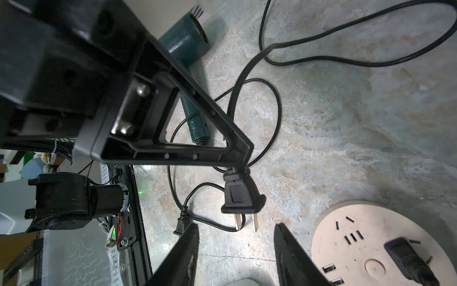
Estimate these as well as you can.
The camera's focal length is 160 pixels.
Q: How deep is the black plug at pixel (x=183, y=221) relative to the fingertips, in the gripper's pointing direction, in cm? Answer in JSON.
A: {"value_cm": 12.9}
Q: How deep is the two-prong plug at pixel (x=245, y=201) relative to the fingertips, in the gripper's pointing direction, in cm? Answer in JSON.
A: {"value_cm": 0.9}
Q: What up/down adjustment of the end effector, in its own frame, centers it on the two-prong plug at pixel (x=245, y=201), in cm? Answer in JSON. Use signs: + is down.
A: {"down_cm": -1.5}
